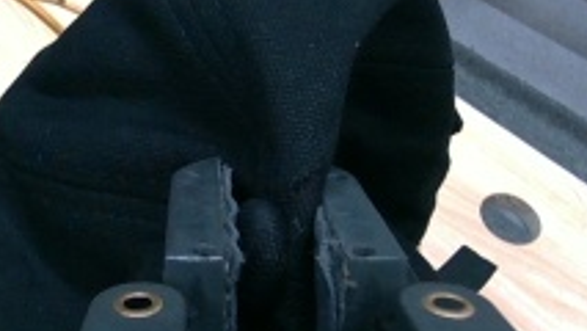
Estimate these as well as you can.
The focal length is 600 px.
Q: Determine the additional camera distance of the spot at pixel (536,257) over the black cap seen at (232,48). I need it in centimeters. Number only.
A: 38.3
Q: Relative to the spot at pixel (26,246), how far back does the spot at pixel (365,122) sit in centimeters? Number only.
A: 2.9
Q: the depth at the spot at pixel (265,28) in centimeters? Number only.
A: 11.8
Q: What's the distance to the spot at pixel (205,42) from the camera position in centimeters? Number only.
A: 12.8
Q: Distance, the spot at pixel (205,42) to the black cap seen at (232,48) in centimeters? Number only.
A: 0.9
